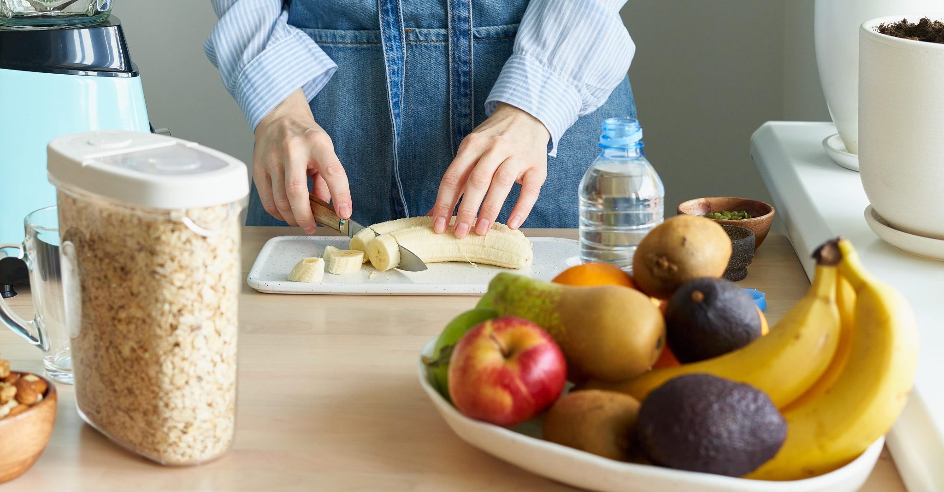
Question: The plastic water bottle at 619,196 — depth in mm?
Answer: 1377 millimeters

Question: Between the white container lid at 146,170 and the banana bunch at 821,366, how far is it in mm?
Answer: 440 millimeters

Question: Checking: how far is the banana bunch at 821,366 from my camera right now in mm?
Answer: 840 millimeters

Question: camera-to-point at 528,82 minus camera-to-point at 936,72 in mm?
Answer: 405 millimeters

